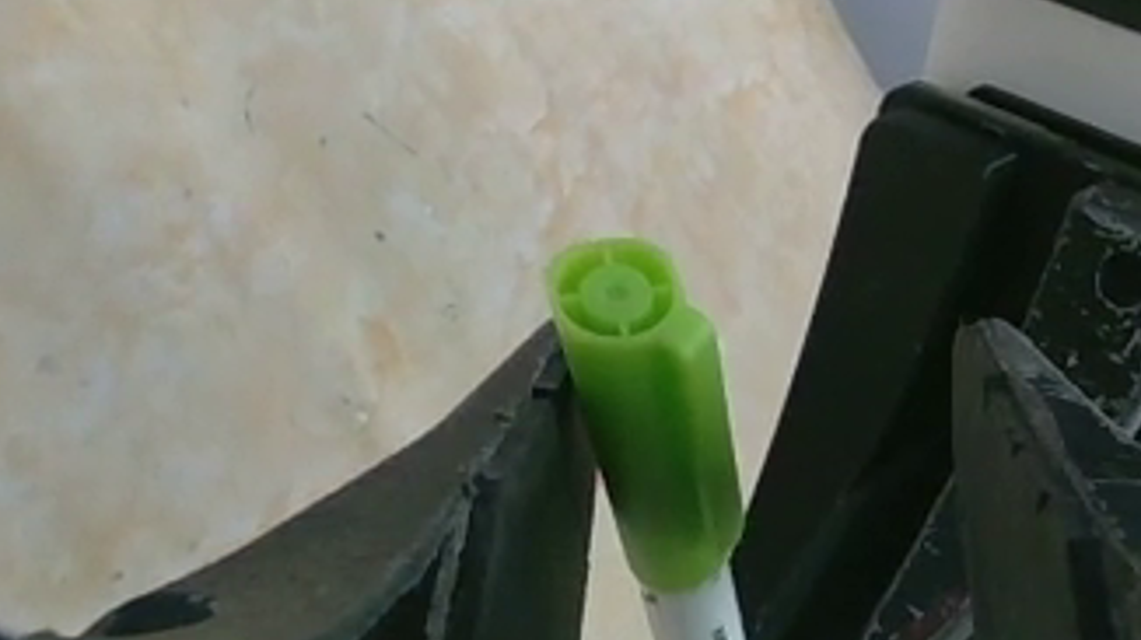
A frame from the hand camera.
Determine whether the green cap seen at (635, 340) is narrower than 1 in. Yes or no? yes
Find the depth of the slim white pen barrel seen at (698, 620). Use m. Somewhere near 0.147 m.
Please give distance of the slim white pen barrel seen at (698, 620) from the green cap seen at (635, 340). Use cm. 4.5 cm
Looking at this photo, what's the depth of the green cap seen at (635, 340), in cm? Estimated at 11.8 cm.
